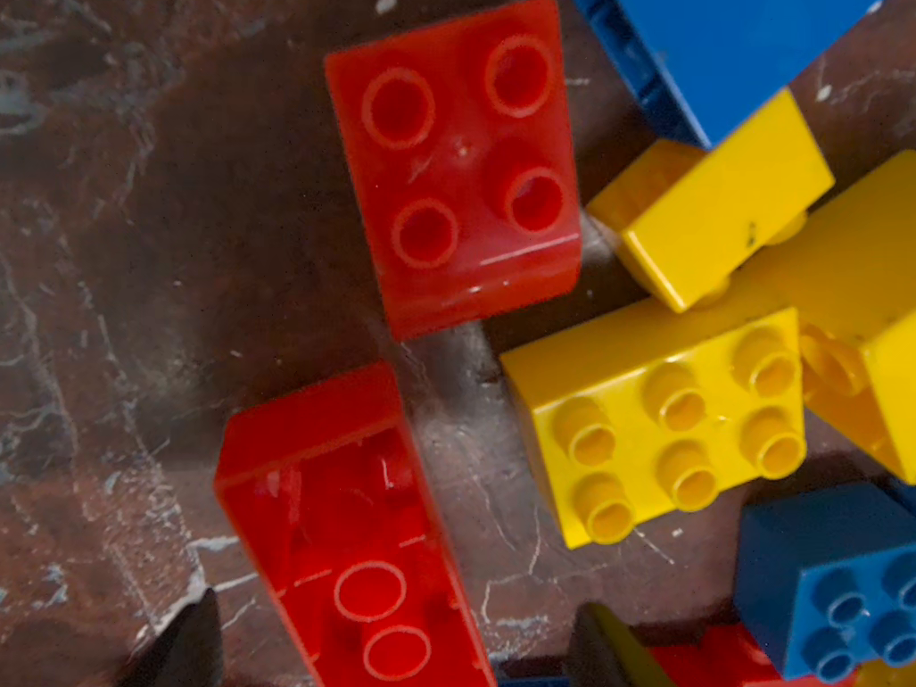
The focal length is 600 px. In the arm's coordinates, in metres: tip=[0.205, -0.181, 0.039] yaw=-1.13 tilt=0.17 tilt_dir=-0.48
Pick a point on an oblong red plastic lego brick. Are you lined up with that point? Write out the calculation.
Oblong red plastic lego brick: at (357, 550)
Spot straight below the gripper: (379, 575)
Offset right in the image ≈ -0.004 m
Offset up in the image ≈ 0.005 m
Image right, in the arm's axes = (cos(yaw), sin(yaw)) = (cos(-1.13), sin(-1.13)) = (0.427, -0.904)
Image up, in the arm's axes = (-sin(yaw), cos(yaw)) = (0.904, 0.427)
Move = offset right × image right + offset up × image up = -0.004 × (0.427, -0.904) + 0.005 × (0.904, 0.427) = (0.003, 0.006) m
New position = tip + move = (0.205, -0.181) + (0.003, 0.006) = (0.208, -0.175) m
Distance to move = √(0.003² + 0.006²) = 0.007 m
Lined up (within 0.02 m)? 0.007 < 0.02, so yes
